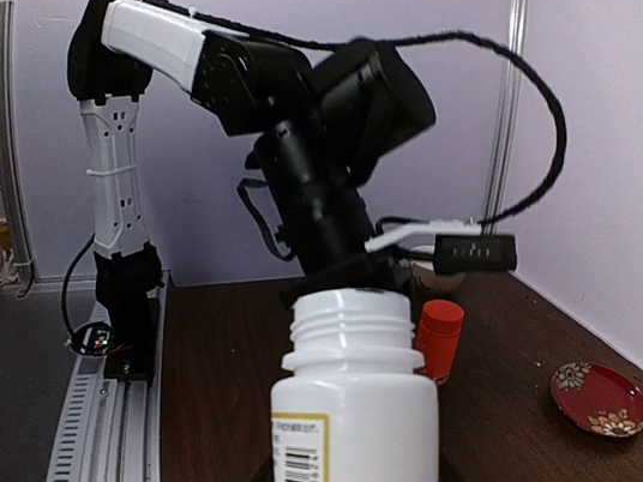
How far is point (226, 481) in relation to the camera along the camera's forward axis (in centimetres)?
35.0

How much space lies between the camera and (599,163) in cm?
61.7

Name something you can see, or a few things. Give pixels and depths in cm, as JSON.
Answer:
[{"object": "uncapped white bottle", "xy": [354, 433], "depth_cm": 6.0}]

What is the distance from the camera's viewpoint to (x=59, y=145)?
0.612 meters

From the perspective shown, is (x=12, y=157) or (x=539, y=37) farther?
(x=539, y=37)

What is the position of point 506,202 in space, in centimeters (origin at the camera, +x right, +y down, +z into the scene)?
(43.1, -9.3, 88.0)

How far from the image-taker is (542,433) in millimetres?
406

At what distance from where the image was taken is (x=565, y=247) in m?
0.707

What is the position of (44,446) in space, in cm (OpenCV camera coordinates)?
(-31.5, 22.5, 34.4)

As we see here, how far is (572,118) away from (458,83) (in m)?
0.253

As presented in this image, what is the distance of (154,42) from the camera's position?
31.0 centimetres

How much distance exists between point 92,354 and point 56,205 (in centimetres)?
31.4

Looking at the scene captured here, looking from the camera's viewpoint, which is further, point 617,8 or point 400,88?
point 617,8

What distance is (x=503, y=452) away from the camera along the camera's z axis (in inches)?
15.15

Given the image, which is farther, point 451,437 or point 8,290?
point 8,290

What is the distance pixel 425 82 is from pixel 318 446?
820 millimetres

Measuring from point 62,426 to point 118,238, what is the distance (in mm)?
238

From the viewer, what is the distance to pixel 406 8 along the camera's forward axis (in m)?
0.697
